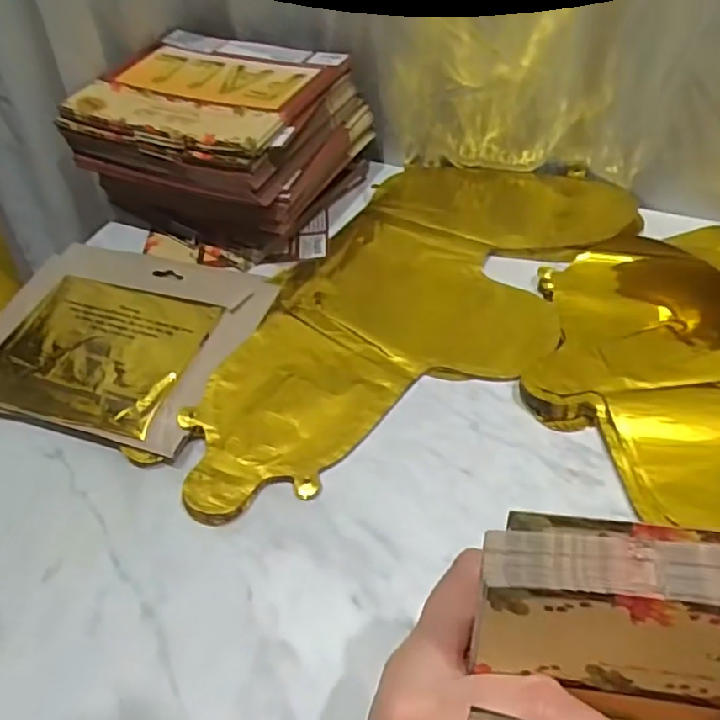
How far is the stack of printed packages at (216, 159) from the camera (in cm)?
57.0
